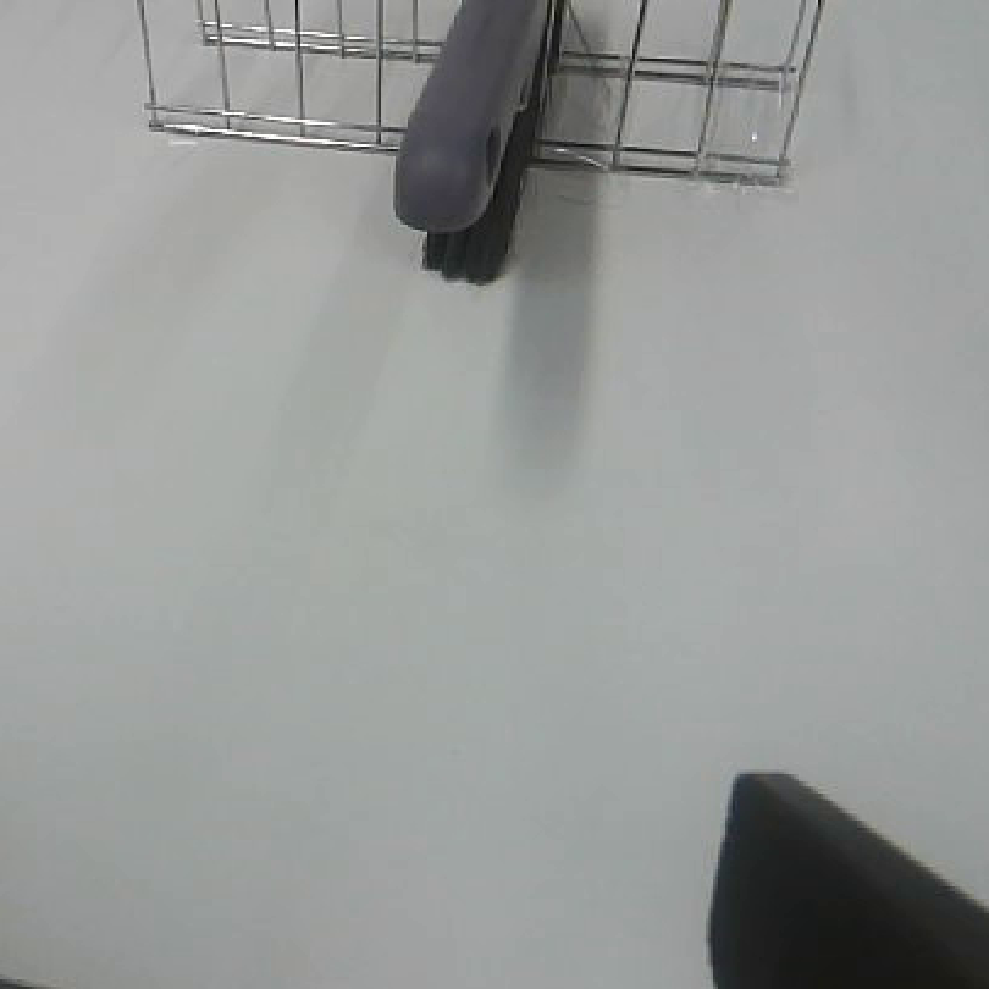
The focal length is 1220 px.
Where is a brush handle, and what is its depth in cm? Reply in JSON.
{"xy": [477, 86], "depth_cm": 37.0}
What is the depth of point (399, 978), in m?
0.334
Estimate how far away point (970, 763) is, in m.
0.370
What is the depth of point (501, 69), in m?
0.383
